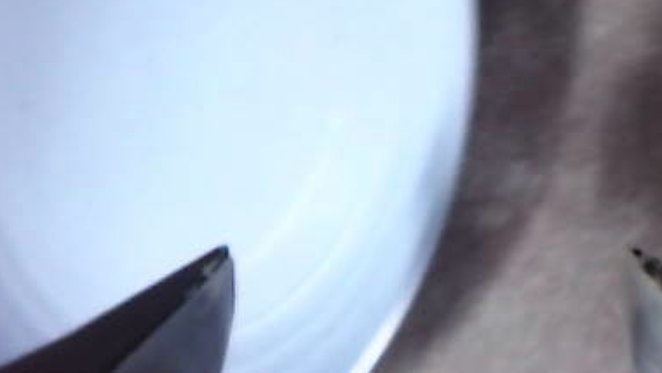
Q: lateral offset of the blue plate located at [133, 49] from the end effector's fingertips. left: 8.1 cm
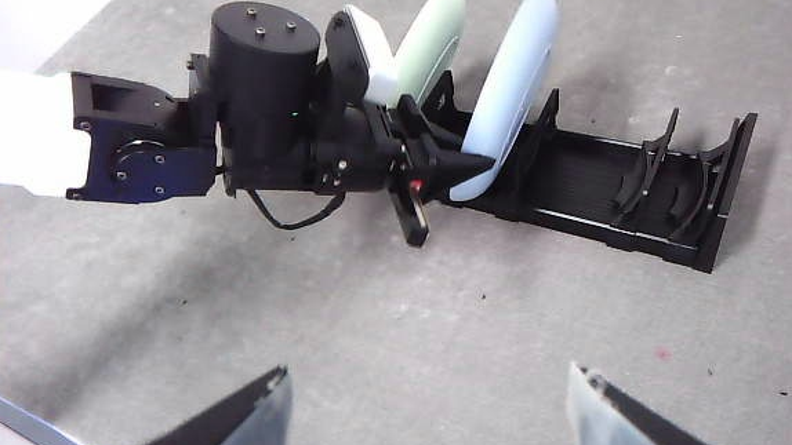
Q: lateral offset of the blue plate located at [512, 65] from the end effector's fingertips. right: 5.3 cm
